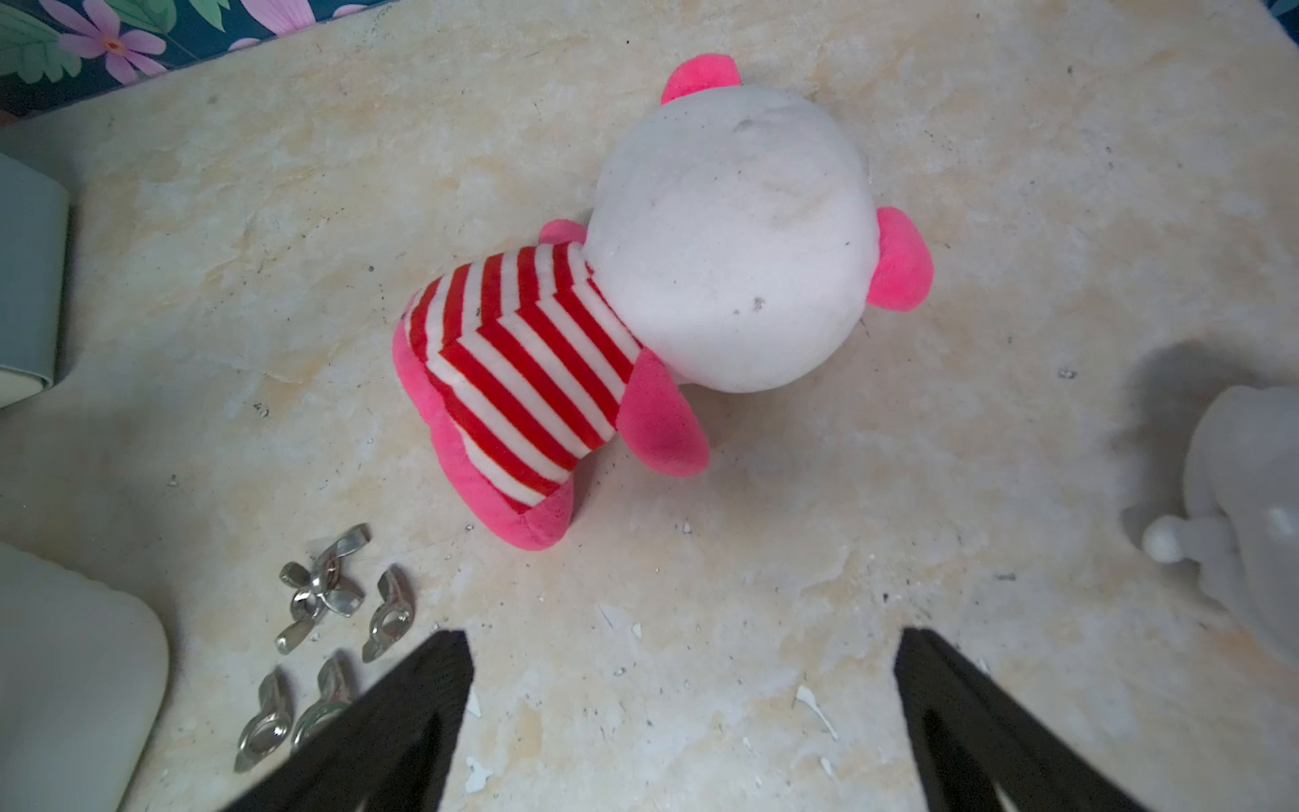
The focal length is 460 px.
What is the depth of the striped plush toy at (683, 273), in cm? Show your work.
Physical span ≈ 17.0 cm
Edges: (439, 460), (852, 145)
Apparent span = √((852 − 439)² + (460 − 145)²) = 519 px
Distance from the camera = focal length × physical span ÷ apparent span = 460 × 17.0 ÷ 519 = 15.1 cm
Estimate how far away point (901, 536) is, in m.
0.185
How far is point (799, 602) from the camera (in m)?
0.183
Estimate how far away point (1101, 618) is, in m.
0.170
